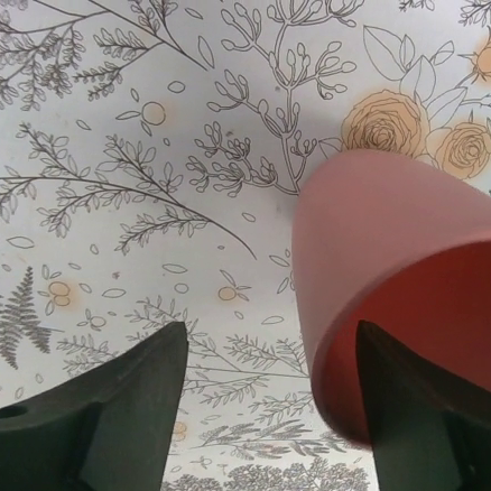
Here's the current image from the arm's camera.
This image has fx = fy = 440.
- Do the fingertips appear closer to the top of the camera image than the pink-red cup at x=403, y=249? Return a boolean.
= False
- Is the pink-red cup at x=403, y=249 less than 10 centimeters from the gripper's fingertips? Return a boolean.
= True
